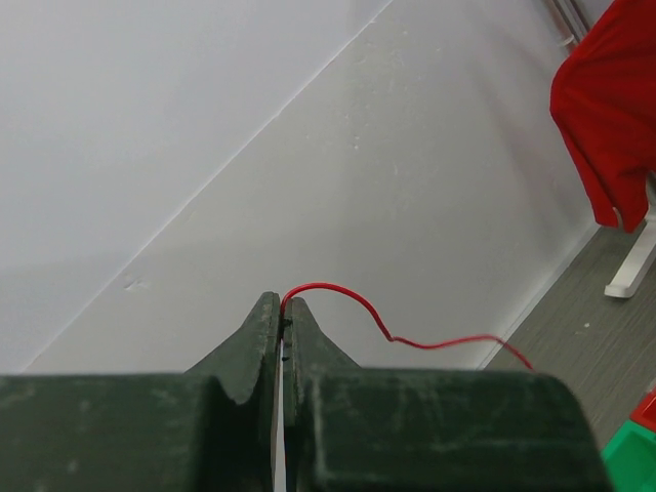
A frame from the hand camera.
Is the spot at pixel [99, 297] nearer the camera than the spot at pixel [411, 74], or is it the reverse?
Comparing the spot at pixel [99, 297] with the spot at pixel [411, 74], the nearer to the camera is the spot at pixel [99, 297].
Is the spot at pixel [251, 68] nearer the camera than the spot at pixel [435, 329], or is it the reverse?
Comparing the spot at pixel [251, 68] with the spot at pixel [435, 329], the nearer to the camera is the spot at pixel [251, 68].
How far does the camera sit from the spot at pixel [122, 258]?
The distance between the lens and the spot at pixel [122, 258] is 60.3 cm.
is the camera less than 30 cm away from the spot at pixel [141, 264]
no
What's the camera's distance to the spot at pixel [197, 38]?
The camera is separated from the spot at pixel [197, 38] by 61.1 cm.
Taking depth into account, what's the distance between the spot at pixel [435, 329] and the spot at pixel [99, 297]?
The distance from the spot at pixel [435, 329] to the spot at pixel [99, 297] is 56.1 cm.
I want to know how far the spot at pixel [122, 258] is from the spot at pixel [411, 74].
From the spot at pixel [122, 258] to the spot at pixel [411, 74] it is 53.9 cm.
